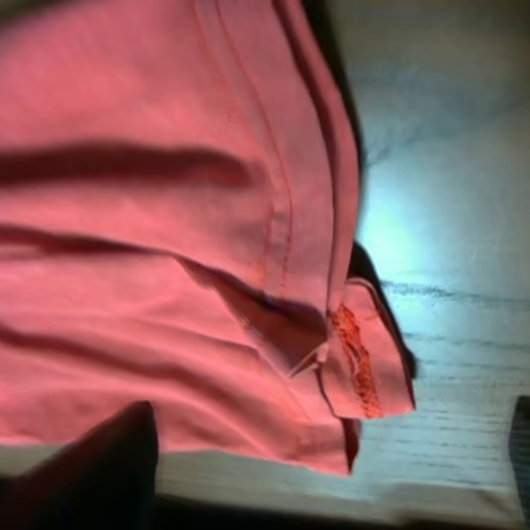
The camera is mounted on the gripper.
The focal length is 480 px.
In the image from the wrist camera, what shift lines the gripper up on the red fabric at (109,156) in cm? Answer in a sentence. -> Relative to where the gripper currently aims, the red fabric lies 6.3 centimetres to the left and 4.2 centimetres up.
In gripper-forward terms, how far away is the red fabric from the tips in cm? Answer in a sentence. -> Along the gripper's pointing direction, the red fabric lies ahead of the fingertips by 6.4 centimetres.
